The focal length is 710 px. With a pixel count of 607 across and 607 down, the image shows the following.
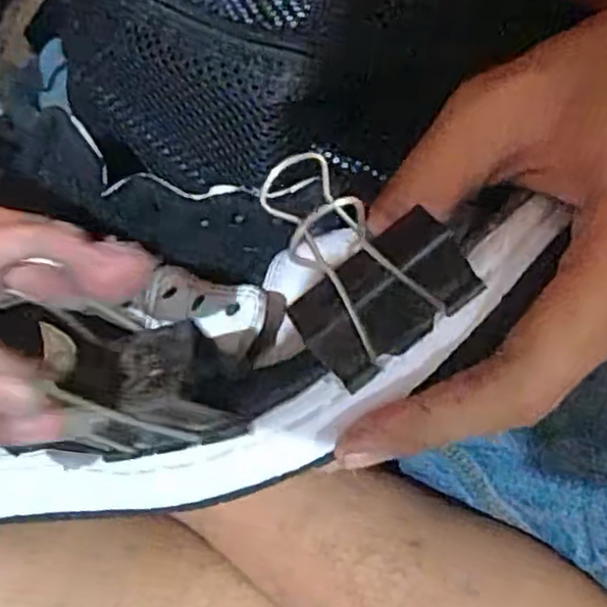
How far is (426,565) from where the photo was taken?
10.79 inches

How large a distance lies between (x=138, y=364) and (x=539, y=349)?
3.70 inches

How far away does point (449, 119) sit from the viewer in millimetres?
187

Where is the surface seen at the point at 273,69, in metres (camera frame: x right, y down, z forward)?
(-0.011, -0.085, 0.277)

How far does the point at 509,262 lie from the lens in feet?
0.557

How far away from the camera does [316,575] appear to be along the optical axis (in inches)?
11.84

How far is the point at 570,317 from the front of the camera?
153mm

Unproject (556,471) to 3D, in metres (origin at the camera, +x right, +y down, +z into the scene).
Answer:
(0.104, 0.070, 0.285)

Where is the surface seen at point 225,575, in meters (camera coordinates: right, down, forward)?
(-0.038, 0.134, 0.334)

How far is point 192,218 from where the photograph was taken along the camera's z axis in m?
0.265

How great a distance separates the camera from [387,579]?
0.916 feet

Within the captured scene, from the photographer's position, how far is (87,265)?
161 mm

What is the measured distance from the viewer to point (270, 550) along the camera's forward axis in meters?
0.322
